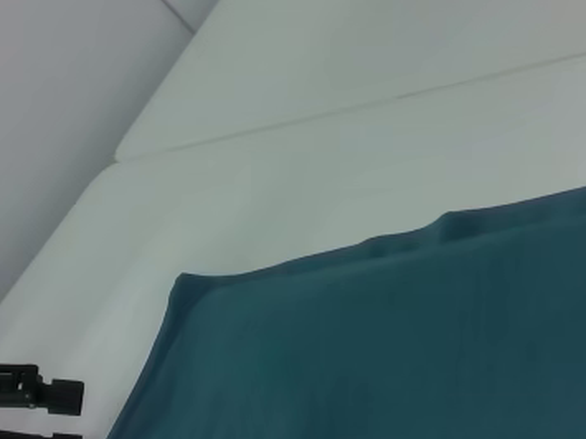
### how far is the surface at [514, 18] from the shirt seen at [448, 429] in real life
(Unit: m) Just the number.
0.314

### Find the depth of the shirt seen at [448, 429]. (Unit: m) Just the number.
0.390

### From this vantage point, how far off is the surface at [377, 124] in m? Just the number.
0.647

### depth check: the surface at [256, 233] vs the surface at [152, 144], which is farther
surface at [152, 144]

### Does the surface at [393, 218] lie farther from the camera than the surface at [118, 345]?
no

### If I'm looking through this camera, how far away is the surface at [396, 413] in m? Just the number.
0.408

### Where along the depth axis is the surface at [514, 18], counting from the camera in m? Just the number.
0.619

